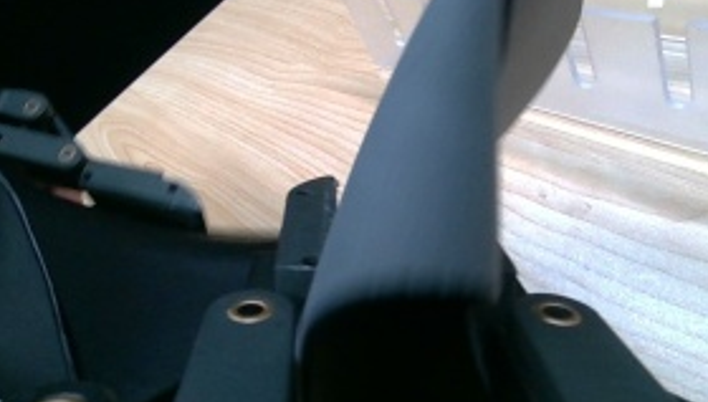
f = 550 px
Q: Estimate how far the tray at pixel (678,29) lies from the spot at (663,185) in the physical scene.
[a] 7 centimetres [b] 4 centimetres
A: a
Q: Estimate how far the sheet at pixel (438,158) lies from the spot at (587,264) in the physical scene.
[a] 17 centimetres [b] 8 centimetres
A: a
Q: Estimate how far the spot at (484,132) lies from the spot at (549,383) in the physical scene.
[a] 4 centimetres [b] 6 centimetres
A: a
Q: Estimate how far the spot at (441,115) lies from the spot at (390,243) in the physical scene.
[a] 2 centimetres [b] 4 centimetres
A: a
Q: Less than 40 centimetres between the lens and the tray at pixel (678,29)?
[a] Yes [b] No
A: a
